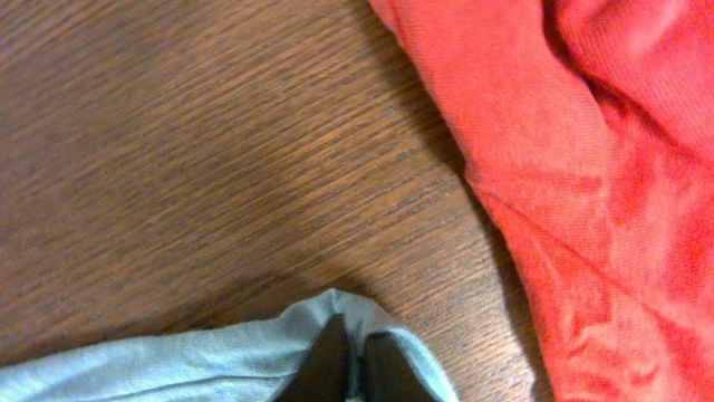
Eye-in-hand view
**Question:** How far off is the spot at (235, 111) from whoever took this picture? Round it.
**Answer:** Roughly 4 in.

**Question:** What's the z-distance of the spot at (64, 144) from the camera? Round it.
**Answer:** The depth is 4 in.

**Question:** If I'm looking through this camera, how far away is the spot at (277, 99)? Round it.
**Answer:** 4 in from the camera.

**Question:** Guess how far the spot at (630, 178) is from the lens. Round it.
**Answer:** 3 in or so.

